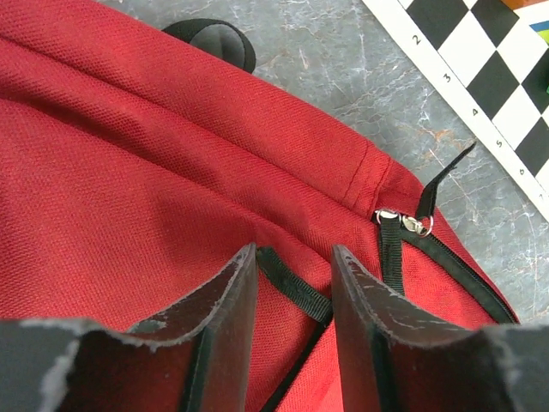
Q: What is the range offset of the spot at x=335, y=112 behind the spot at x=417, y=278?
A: 6 cm
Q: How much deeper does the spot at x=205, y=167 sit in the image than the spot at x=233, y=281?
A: 4 cm
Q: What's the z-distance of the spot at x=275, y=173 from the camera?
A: 16 cm
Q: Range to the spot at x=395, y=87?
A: 25 cm
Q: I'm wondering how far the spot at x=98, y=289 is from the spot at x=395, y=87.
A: 22 cm
